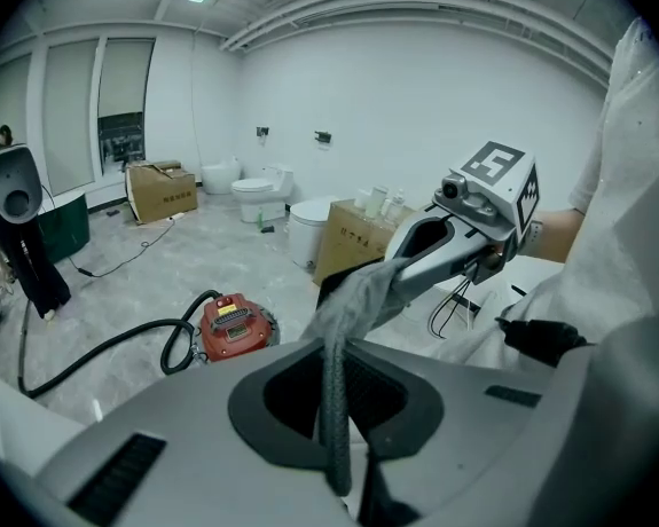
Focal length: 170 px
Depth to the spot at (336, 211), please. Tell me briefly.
In this image, the depth of the spot at (336, 211) is roughly 39.0 inches.
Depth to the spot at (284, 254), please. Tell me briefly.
In this image, the depth of the spot at (284, 254) is roughly 61.5 inches.
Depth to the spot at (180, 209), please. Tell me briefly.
In this image, the depth of the spot at (180, 209) is roughly 66.7 inches.
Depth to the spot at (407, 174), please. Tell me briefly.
In this image, the depth of the spot at (407, 174) is roughly 55.1 inches.
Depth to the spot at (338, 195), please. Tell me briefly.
In this image, the depth of the spot at (338, 195) is roughly 73.5 inches.
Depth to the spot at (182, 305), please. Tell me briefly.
In this image, the depth of the spot at (182, 305) is roughly 35.0 inches.
